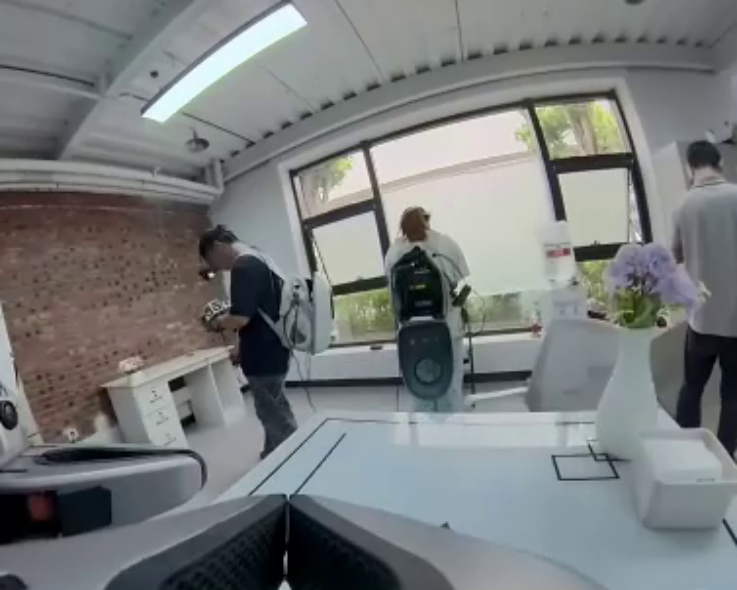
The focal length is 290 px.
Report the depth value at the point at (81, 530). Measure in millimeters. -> 60 millimeters
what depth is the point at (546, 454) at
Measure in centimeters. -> 44.4 centimeters
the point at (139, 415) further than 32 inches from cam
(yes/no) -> yes
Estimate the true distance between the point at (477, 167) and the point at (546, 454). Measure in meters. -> 3.046 meters
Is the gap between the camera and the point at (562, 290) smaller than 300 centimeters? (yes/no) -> yes
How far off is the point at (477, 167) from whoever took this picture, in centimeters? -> 296.3 centimeters
